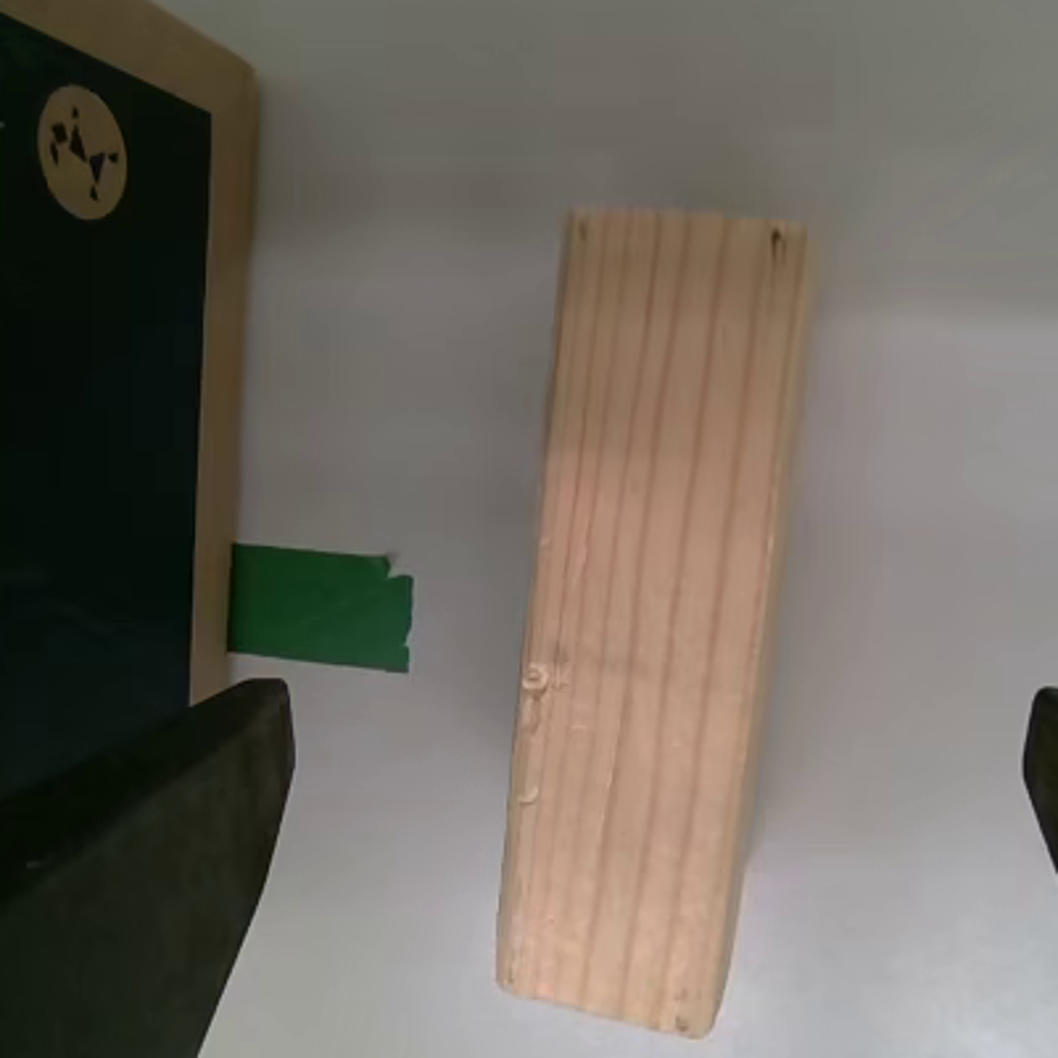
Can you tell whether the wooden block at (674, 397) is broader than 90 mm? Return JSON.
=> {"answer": false}
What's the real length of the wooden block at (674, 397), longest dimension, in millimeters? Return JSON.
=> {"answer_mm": 128}
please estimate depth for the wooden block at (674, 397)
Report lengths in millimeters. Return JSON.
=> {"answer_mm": 155}
